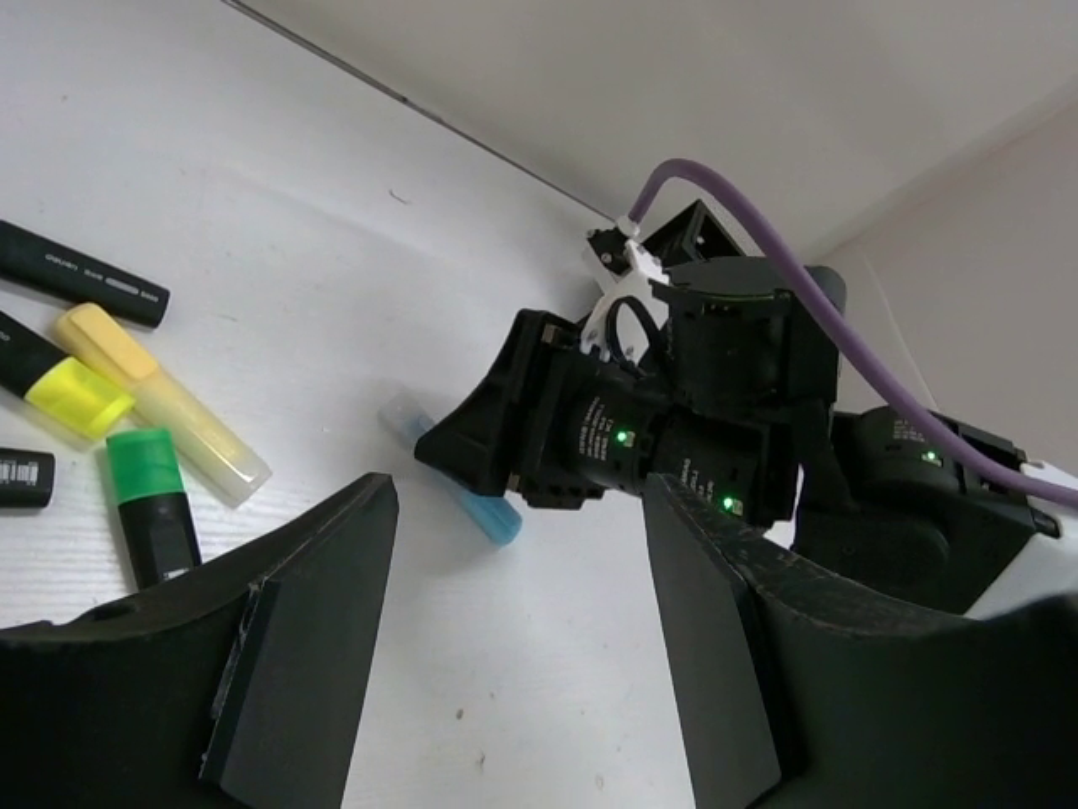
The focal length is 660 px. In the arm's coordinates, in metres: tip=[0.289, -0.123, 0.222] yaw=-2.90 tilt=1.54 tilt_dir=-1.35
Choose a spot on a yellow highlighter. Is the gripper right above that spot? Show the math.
Yellow highlighter: pixel (88, 329)
Where the gripper would land: (206, 681)
Offset right in the image ≈ -0.098 m
Offset up in the image ≈ 0.130 m
Image right, in the arm's axes = (cos(yaw), sin(yaw)) = (cos(-2.90), sin(-2.90)) = (-0.971, -0.239)
Image up, in the arm's axes = (-sin(yaw), cos(yaw)) = (0.239, -0.971)
Move = offset right · image right + offset up · image up = -0.098 · (-0.971, -0.239) + 0.130 · (0.239, -0.971) = (0.126, -0.103) m
Target = tip + move = (0.289, -0.123) + (0.126, -0.103) = (0.415, -0.226) m
Length of the move = √(0.126² + (-0.103)²) = 0.163 m
Lined up (within 0.02 m)? 0.163 ≥ 0.02, so no
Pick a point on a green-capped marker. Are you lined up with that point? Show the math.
Green-capped marker: pixel (155, 509)
Where the gripper would land: (206, 681)
Offset right in the image ≈ -0.044 m
Offset up in the image ≈ 0.059 m
Image right, in the arm's axes = (cos(yaw), sin(yaw)) = (cos(-2.90), sin(-2.90)) = (-0.971, -0.239)
Image up, in the arm's axes = (-sin(yaw), cos(yaw)) = (0.239, -0.971)
Move = offset right · image right + offset up · image up = -0.044 · (-0.971, -0.239) + 0.059 · (0.239, -0.971) = (0.057, -0.047) m
Target = tip + move = (0.289, -0.123) + (0.057, -0.047) = (0.346, -0.170) m
Length of the move = √(0.057² + (-0.047)²) = 0.074 m
Lined up (within 0.02 m)? 0.074 ≥ 0.02, so no
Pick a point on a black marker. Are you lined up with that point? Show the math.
Black marker: pixel (42, 265)
Where the gripper would land: (206, 681)
Offset right in the image ≈ -0.125 m
Offset up in the image ≈ 0.154 m
Image right, in the arm's axes = (cos(yaw), sin(yaw)) = (cos(-2.90), sin(-2.90)) = (-0.971, -0.239)
Image up, in the arm's axes = (-sin(yaw), cos(yaw)) = (0.239, -0.971)
Move = offset right · image right + offset up · image up = -0.125 · (-0.971, -0.239) + 0.154 · (0.239, -0.971) = (0.158, -0.120) m
Target = tip + move = (0.289, -0.123) + (0.158, -0.120) = (0.447, -0.243) m
Length of the move = √(0.158² + (-0.120)²) = 0.198 m
Lined up (within 0.02 m)? 0.198 ≥ 0.02, so no
